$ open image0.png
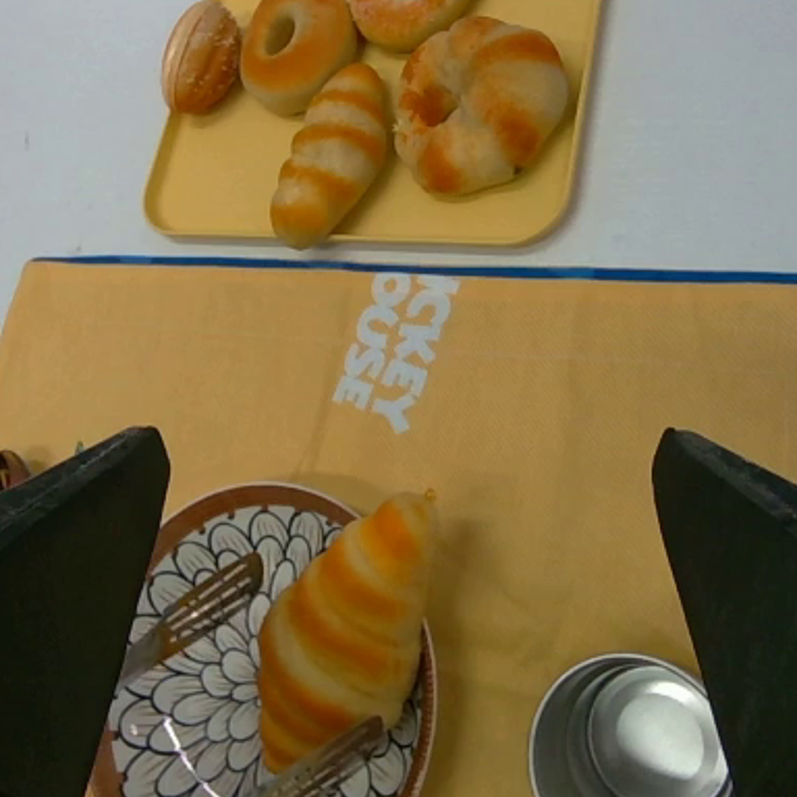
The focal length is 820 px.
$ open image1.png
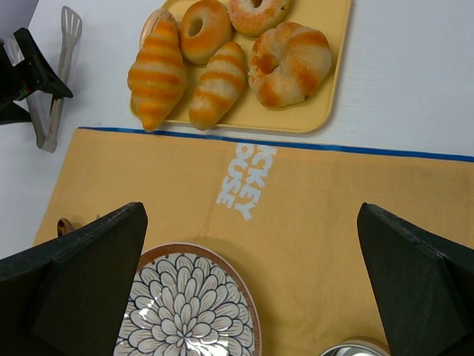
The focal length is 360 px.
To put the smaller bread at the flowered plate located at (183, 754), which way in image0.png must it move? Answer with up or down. down
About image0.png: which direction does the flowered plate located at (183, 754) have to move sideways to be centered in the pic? right
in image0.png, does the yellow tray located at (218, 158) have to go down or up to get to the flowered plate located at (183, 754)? down
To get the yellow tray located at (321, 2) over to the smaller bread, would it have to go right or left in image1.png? left
